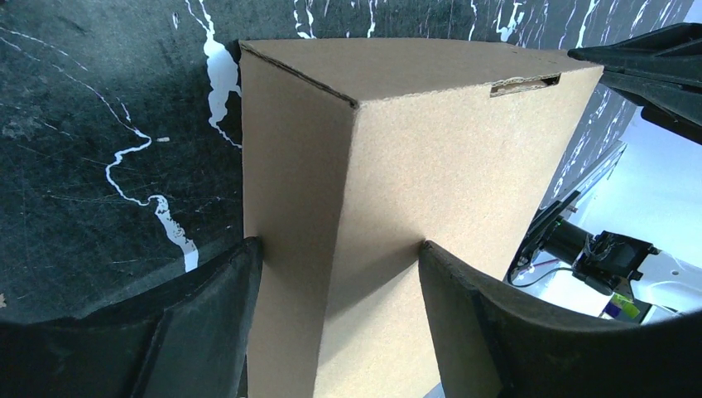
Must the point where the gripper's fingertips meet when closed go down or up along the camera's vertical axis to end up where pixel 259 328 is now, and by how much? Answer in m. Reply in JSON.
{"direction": "down", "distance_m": 0.041}

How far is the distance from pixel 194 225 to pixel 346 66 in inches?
3.38

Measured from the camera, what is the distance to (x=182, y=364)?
0.251 ft

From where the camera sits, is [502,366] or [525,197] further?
[525,197]

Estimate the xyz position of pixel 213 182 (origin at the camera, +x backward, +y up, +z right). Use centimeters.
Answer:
(-13.9, 0.8, -5.1)

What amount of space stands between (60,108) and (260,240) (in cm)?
7.6

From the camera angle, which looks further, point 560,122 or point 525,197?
point 525,197

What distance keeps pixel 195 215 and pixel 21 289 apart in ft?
0.187

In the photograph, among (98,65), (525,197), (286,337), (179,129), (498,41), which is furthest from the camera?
(498,41)

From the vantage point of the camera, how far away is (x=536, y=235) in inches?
22.70

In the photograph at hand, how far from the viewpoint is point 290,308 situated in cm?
13.6

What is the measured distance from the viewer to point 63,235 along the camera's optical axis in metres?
0.112

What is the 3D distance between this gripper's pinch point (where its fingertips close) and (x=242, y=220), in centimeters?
4.5

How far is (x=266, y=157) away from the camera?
0.122 meters

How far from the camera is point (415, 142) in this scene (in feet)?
0.344

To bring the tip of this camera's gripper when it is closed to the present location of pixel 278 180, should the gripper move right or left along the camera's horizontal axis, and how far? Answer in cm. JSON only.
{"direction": "left", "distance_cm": 2.0}

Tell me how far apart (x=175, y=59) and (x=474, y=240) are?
0.151 metres

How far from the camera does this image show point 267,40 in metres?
0.125

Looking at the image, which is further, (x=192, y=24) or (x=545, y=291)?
(x=545, y=291)

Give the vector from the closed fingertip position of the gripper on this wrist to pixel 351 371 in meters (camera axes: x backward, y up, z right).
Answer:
(-0.007, -0.057, 0.005)

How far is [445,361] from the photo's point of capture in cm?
10.9

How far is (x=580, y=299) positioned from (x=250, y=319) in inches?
36.68

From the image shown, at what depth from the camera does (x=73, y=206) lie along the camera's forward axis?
110 mm

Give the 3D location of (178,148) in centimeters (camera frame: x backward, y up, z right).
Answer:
(-12.3, 1.8, -5.7)

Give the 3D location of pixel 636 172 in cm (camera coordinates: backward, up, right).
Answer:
(-72.6, 6.1, 59.9)

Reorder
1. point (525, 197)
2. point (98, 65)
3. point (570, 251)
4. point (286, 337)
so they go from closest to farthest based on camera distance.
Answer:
1. point (98, 65)
2. point (286, 337)
3. point (525, 197)
4. point (570, 251)

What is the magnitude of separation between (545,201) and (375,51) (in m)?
0.483
